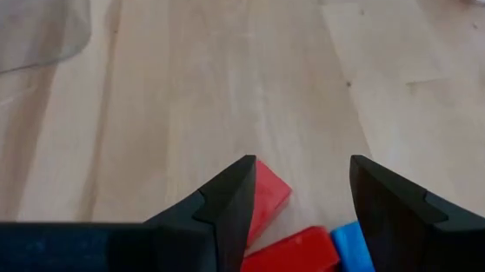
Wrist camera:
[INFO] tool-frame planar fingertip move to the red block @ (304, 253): right: 0.003 m, down: 0.056 m
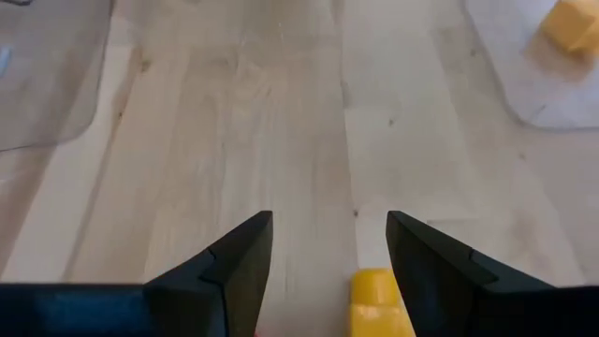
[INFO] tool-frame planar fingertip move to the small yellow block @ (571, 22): right: 0.228 m, up: 0.085 m
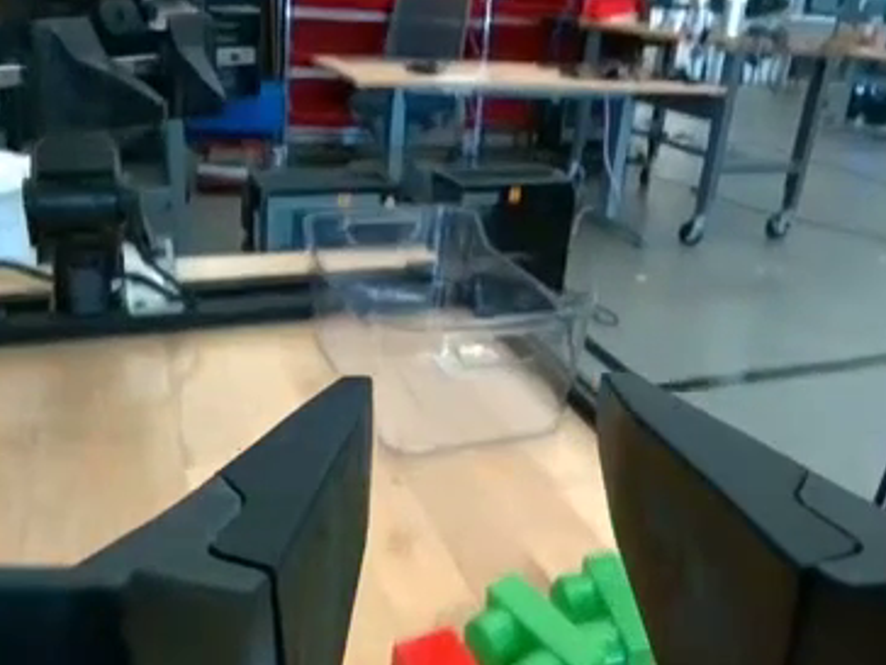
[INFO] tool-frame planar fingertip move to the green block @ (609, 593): right: 0.096 m, down: 0.242 m
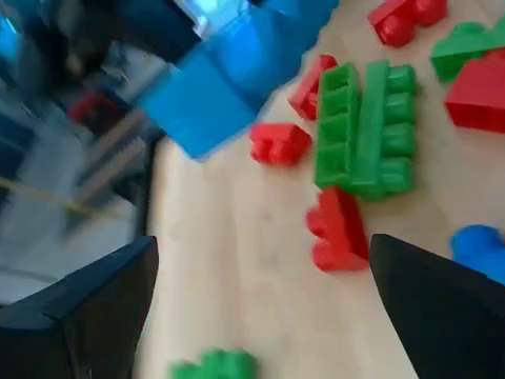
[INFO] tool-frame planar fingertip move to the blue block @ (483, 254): right: 0.127 m, down: 0.041 m
